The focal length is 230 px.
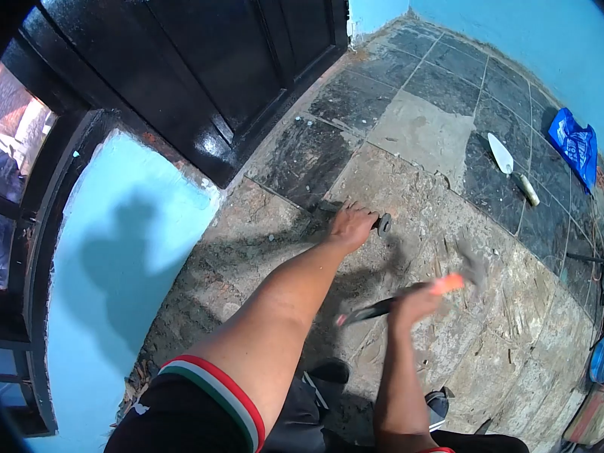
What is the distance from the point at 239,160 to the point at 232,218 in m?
0.186

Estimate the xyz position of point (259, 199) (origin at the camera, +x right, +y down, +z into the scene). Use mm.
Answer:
(-140, -88, 747)

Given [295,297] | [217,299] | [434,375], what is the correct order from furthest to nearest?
[217,299] > [434,375] > [295,297]

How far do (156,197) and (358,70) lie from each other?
869mm

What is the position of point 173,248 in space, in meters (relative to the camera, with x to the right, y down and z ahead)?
(-0.384, 0.065, 0.618)

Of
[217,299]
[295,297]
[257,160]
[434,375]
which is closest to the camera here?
[295,297]

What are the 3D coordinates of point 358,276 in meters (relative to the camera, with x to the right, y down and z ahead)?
(0.151, 0.135, 0.602)

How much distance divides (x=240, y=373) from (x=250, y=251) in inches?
20.47

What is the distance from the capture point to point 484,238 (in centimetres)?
55.0

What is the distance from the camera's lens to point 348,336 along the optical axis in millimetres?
562

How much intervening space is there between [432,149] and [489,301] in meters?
0.519

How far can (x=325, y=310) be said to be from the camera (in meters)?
0.595

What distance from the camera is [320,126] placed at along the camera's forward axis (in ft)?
2.417

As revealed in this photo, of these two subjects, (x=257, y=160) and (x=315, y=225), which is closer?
(x=315, y=225)

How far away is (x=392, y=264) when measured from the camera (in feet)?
1.936

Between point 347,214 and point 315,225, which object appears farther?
point 315,225

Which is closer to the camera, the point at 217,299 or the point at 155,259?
the point at 155,259

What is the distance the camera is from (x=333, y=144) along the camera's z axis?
0.710 meters

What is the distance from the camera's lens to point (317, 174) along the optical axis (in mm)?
690

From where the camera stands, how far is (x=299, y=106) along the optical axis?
2.547ft

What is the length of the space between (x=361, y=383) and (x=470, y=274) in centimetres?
40.6

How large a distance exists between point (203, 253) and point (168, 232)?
164mm

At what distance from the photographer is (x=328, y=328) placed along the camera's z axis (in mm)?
575
